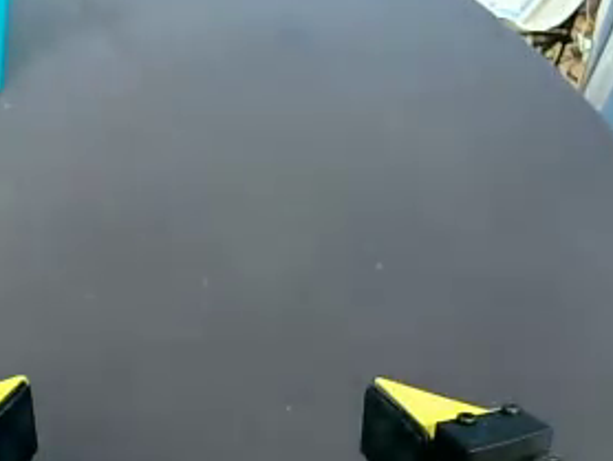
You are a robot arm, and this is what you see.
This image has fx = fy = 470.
Seen from the camera, of the surface at 552,287 and the surface at 20,329 the further one is the surface at 552,287.
The z-distance from the camera to the surface at 439,354 is 311 mm.
In this photo, of the surface at 283,406 and the surface at 153,71, the one closer to the camera is the surface at 283,406.
The surface at 278,305 has a depth from the camera of 322 mm.
The scene depth at the surface at 91,307 is 306 mm.
